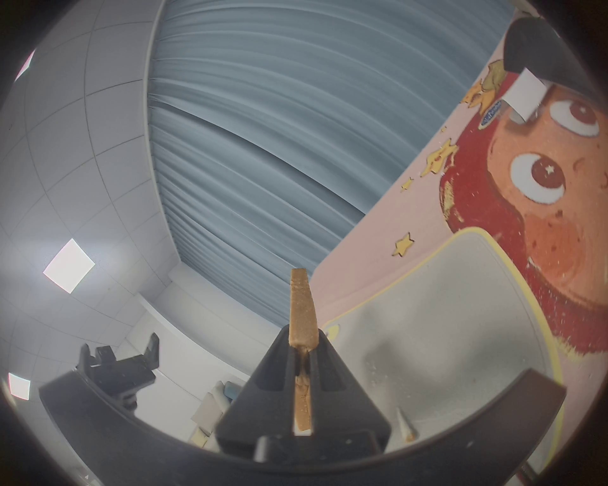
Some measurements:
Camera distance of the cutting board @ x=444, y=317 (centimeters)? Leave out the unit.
8.6
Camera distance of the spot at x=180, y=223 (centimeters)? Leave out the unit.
203.8
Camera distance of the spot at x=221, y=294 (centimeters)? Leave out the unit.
317.3
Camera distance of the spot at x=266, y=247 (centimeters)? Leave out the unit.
153.4
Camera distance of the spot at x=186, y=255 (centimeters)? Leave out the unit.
281.7
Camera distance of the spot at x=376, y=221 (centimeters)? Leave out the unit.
32.9
